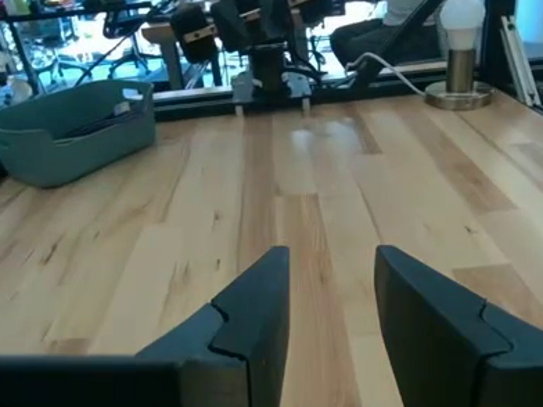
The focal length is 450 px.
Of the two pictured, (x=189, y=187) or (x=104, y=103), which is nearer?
(x=189, y=187)

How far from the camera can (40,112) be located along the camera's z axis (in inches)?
25.44

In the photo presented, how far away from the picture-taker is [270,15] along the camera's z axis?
0.492 metres

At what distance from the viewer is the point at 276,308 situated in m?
0.079

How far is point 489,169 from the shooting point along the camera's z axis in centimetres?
47.2

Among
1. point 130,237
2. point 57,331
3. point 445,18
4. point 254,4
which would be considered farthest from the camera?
point 445,18

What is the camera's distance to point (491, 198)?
422 mm

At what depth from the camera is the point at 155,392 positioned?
3.6cm

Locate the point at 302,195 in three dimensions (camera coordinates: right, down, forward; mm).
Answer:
(33, -8, 473)

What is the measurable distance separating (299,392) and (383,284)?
0.633 feet

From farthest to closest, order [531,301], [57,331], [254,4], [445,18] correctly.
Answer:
[445,18] → [254,4] → [57,331] → [531,301]

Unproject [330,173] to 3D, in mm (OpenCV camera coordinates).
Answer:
(68, -34, 511)

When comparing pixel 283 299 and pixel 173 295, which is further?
pixel 173 295

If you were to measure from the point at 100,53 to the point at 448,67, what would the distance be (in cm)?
386.2

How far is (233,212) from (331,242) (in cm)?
11.5

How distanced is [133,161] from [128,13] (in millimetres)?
3614

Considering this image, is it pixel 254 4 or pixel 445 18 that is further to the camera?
pixel 445 18

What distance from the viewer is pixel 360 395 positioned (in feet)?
0.847

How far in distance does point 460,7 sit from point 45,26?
13.103 feet

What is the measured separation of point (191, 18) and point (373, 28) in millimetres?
1852

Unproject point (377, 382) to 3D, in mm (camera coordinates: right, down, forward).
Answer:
(63, 106, 264)

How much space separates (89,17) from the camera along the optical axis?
3.683m

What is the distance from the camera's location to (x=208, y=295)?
0.352 meters
